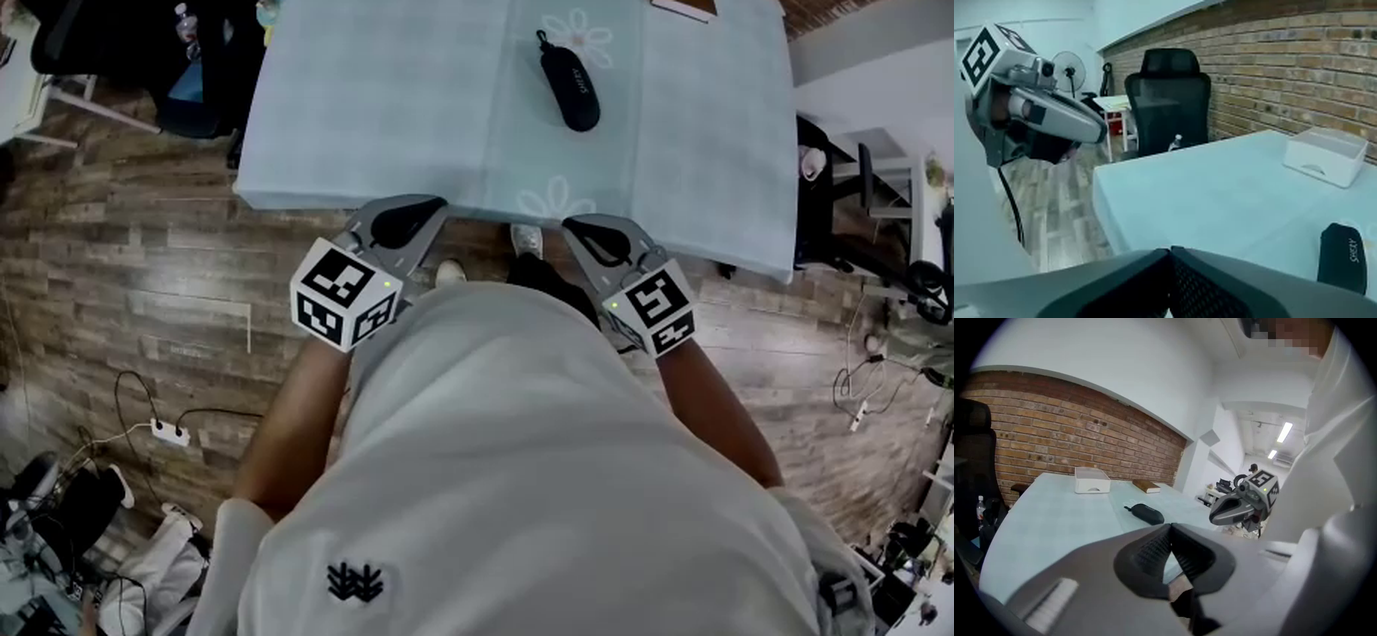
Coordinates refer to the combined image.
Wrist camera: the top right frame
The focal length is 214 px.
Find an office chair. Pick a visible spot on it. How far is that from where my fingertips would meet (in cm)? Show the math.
Where the fingertips would meet: at (1161, 247), depth ≈ 10.7 cm
Office chair: at (1173, 110), depth ≈ 121.1 cm
Forward = object depth − fingertip depth = 121.1 − 10.7 = 110.4 cm
Right of the fingertips ≈ 0.0 cm
Down from the fingertips ≈ -26.2 cm
Total distance = √(forward² + right² + down²) = √(110.4² + 0.0² + (-26.2)²) = 113.5 cm
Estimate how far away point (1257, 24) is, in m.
0.955
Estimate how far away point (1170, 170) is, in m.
0.602
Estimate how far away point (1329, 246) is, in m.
0.267
